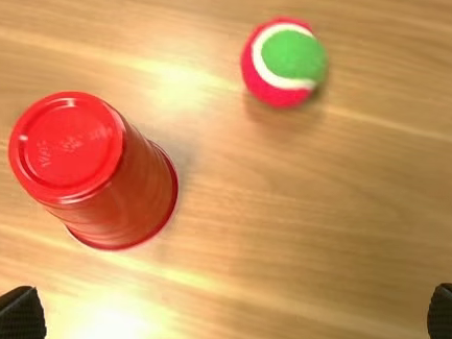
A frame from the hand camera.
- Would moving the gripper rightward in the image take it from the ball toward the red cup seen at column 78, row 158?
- No
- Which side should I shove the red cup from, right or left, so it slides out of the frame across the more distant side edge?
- Left
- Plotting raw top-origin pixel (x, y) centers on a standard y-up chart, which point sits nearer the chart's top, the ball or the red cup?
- The red cup
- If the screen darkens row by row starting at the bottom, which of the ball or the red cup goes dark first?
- The red cup
